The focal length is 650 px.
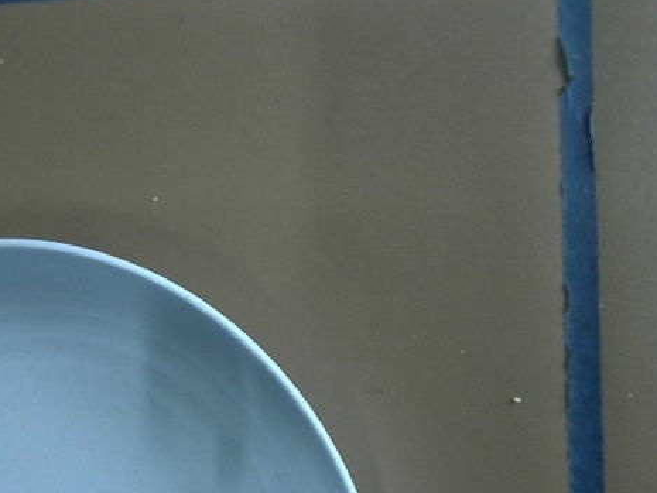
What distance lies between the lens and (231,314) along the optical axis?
8.24 inches

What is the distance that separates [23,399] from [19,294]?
0.04 metres

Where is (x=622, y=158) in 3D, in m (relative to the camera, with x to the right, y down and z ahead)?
(0.088, -0.026, 0.199)

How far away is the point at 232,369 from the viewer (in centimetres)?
19.4

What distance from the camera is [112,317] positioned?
0.20 m

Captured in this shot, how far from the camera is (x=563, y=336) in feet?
0.65

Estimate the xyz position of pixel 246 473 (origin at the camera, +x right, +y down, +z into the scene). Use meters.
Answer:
(-0.025, 0.069, 0.197)

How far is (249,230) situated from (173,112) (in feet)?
0.16

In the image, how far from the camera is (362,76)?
8.27 inches

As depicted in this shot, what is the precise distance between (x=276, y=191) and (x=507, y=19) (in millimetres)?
90

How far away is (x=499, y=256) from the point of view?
0.659ft

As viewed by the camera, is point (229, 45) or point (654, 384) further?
point (229, 45)

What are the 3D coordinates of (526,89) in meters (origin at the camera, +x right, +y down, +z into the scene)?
(0.061, -0.048, 0.204)

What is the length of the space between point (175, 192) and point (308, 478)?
0.10 meters

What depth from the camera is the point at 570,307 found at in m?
0.20

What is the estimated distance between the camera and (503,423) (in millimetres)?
197

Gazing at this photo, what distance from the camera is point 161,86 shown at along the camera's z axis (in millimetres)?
218

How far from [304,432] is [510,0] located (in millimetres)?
146

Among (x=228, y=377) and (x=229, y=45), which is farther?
(x=229, y=45)

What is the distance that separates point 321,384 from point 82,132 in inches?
4.58
